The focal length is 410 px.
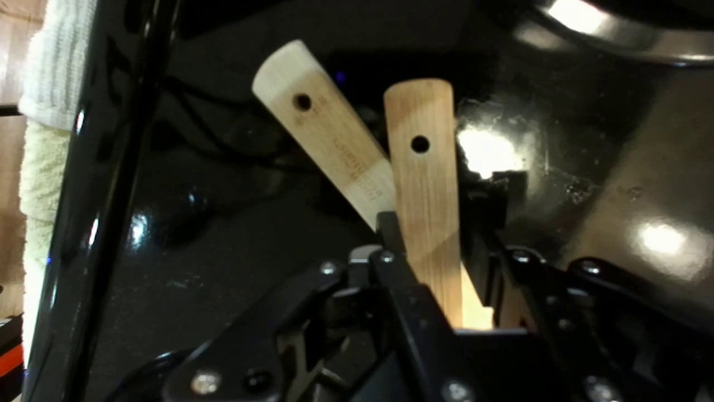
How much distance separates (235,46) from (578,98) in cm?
13.9

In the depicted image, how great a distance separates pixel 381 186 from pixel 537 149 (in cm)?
6.8

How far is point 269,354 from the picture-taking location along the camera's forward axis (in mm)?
87

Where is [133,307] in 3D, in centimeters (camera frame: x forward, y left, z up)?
(20.0, 11.0, -5.1)

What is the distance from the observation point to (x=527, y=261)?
0.126m

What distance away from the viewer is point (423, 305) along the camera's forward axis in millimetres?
97

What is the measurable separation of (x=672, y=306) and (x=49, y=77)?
0.295 m

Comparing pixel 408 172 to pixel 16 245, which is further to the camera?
pixel 16 245

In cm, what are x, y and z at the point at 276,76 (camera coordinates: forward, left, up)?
(14.9, 3.0, 4.6)

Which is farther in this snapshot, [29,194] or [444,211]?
[29,194]

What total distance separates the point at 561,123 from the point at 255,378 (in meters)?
0.149

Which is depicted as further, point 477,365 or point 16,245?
point 16,245

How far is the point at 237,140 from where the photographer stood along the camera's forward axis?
0.575 feet

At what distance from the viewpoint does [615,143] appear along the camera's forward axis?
16.7 centimetres

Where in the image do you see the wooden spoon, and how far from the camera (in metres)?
[428, 195], 0.157 metres

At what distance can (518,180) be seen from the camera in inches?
6.85

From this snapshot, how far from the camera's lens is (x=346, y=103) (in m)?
0.152

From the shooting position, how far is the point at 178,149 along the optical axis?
0.177m
